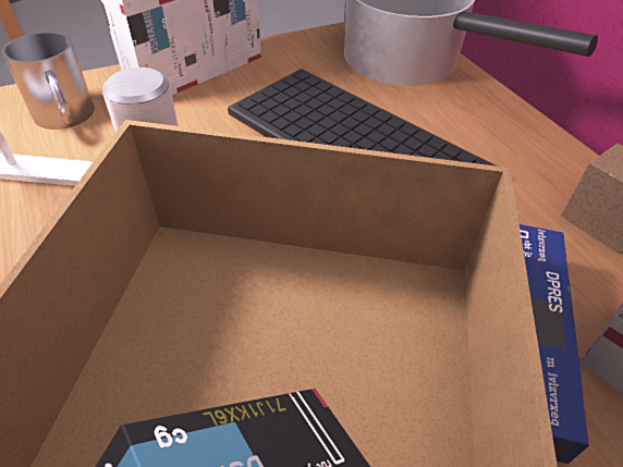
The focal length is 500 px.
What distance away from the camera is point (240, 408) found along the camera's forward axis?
25.9 centimetres

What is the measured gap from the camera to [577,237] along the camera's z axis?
1.579ft

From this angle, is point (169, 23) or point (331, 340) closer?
point (331, 340)

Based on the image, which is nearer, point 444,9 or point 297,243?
point 297,243

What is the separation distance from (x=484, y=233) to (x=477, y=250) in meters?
0.020

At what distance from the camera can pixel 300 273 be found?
1.452 feet

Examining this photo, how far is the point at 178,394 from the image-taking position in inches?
14.42

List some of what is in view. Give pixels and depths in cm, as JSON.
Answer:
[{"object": "box", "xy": [619, 197], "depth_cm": 44.1}, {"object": "mug", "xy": [49, 76], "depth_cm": 52.3}, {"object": "pot", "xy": [428, 38], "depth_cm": 61.5}]

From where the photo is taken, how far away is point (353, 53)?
67.7 centimetres

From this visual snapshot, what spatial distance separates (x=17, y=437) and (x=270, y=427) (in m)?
0.171

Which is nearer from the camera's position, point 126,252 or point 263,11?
point 126,252

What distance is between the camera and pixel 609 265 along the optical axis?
459 mm

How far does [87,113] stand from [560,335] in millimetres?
552

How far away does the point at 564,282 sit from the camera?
0.399 metres

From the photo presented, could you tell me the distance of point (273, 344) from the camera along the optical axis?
15.54 inches

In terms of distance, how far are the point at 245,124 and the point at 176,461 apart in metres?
0.444

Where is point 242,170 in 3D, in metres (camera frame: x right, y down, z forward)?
(-0.057, -0.052, 0.406)

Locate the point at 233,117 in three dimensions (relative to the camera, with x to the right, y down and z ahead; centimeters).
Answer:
(-9.5, -14.2, 60.3)
